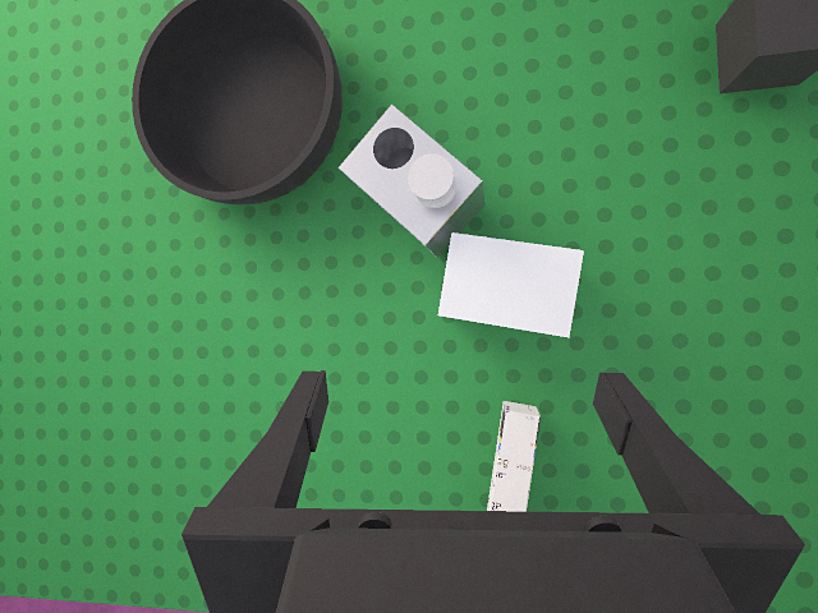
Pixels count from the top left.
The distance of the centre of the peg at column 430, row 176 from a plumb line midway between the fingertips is 3.4 inches.
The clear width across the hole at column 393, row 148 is 0.9 inches.
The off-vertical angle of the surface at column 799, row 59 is 0°.
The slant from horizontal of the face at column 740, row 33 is 90°.
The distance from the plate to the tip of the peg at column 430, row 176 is 0.7 inches.
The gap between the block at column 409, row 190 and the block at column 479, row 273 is 0.2 inches.
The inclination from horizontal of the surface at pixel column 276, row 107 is 0°.
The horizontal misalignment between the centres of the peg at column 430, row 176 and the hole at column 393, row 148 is 1.2 inches.
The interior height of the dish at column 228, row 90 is 1.4 inches.
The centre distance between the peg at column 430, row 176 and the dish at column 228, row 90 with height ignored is 5.6 inches.
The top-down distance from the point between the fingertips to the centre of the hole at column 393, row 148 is 4.5 inches.
